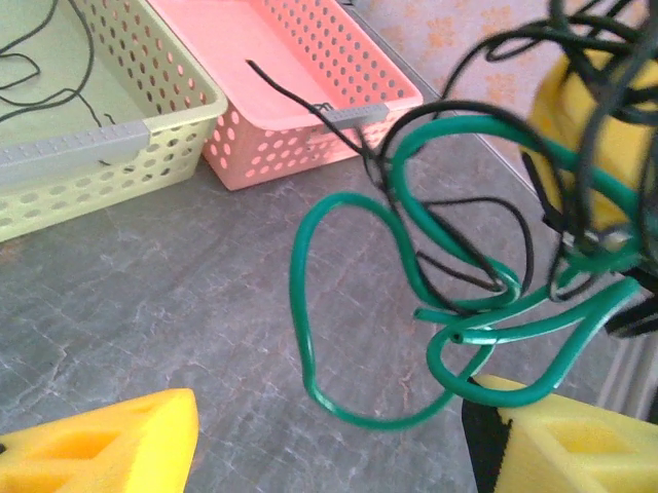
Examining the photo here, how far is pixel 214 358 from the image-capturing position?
0.846 feet

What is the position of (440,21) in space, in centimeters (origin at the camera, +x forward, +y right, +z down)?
(66.3, 19.3, -37.5)

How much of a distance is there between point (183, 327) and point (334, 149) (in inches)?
8.42

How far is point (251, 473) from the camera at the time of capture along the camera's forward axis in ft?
0.757

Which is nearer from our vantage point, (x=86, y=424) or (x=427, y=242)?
(x=86, y=424)

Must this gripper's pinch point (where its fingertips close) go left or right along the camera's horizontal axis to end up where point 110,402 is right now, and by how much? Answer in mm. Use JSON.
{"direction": "left", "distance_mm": 119}

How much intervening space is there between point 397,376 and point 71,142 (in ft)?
0.853

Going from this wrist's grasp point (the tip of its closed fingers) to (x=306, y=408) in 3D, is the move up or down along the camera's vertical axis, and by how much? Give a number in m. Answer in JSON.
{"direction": "down", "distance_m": 0.071}

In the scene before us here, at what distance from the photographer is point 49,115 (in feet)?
0.986

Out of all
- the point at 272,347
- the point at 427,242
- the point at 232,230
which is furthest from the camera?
the point at 427,242

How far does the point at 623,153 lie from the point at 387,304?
0.256 meters

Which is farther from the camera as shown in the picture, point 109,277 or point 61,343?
point 109,277

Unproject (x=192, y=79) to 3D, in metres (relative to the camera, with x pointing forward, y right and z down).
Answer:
(0.283, -0.092, -0.118)

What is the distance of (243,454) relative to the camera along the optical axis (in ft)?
0.769

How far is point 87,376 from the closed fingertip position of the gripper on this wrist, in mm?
190

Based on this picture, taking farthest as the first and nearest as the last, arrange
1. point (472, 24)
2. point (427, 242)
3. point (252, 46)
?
point (472, 24) → point (252, 46) → point (427, 242)

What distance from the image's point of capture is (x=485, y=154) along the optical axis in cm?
56.6

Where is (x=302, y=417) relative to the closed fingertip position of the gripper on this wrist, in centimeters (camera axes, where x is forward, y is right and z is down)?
(16.7, -1.5, 7.5)

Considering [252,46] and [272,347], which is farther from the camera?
[252,46]

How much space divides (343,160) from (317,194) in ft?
0.219

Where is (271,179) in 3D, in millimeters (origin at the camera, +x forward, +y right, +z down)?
(360, -46, -61)

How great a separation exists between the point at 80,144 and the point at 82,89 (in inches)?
6.34

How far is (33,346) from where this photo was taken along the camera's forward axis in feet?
0.724

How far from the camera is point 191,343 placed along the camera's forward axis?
0.843 feet

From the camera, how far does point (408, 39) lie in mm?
711

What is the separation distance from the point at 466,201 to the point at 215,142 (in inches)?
11.81

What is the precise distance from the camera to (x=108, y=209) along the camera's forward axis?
284 millimetres
